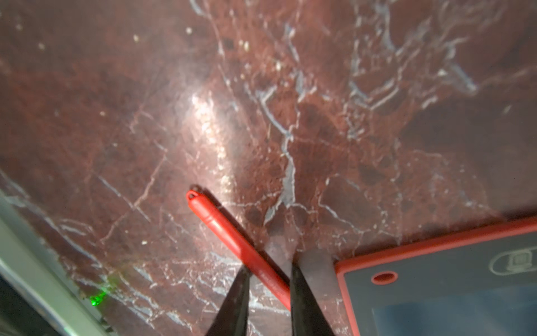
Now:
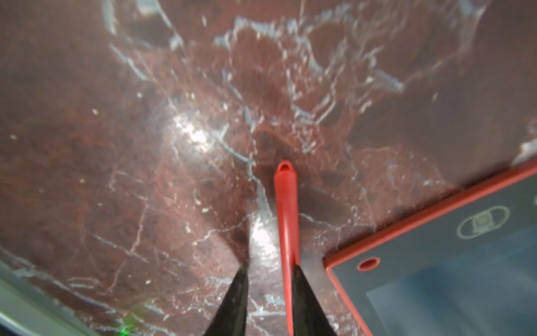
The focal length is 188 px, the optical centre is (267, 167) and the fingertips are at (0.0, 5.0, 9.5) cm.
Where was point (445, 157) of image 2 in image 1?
[497, 180]
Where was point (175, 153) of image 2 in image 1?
[210, 106]
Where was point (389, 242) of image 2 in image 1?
[412, 259]
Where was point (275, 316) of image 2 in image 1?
[268, 311]
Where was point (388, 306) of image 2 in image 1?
[390, 328]
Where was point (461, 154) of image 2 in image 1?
[517, 180]
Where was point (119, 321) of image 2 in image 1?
[103, 278]
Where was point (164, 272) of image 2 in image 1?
[164, 235]
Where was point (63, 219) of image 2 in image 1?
[71, 152]
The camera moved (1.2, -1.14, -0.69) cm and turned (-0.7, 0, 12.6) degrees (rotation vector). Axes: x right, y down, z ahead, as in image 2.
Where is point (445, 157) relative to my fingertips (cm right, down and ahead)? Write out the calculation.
In image 1: (497, 180)
Lens distortion: small
Corrected for the turn = (497, 180) rotated by (0.7, 0, -12.6) degrees = (494, 127)
Shift in x = 494 − 445 = 49 px
Pixels from centre = 494 − 267 = 227 px
Depth = (focal length × move right − pixels from centre × move ahead) / shift = (188 × 1.2 − 227 × (-0.69)) / 49 = (225.6 − (-156.63)) / 49 = 382.23 / 49 = 7.8 cm
Right of the camera = (x − centre x) × depth / focal length = (445 − 267) × 7.8 / 188 = 7.4 cm
Down from the camera = (y − centre y) × depth / focal length = (157 − 167) × 7.8 / 188 = -0.4 cm
From the fingertips = (right, down, depth) − fingertips = (7.4, -0.4, 7.8) − (0.0, 5.0, 9.5) = (7.4, -5.4, -1.7) cm
Would the fingertips close on that exact spot? no
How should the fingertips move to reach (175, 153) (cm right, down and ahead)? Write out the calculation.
In image 1: (210, 106)
Lens distortion: small, but non-square pixels can throw off triangulation
Estimated depth ≈ 7.5 cm
Right of the camera = (x − centre x) × depth / focal length = (175 − 267) × 7.5 / 188 = -3.7 cm
Down from the camera = (y − centre y) × depth / focal length = (153 − 167) × 7.5 / 188 = -0.6 cm
From the fingertips = (right, down, depth) − fingertips = (-3.7, -0.6, 7.5) − (0.0, 5.0, 9.5) = (-3.7, -5.6, -2.0) cm
Would the fingertips close on that exact spot? no
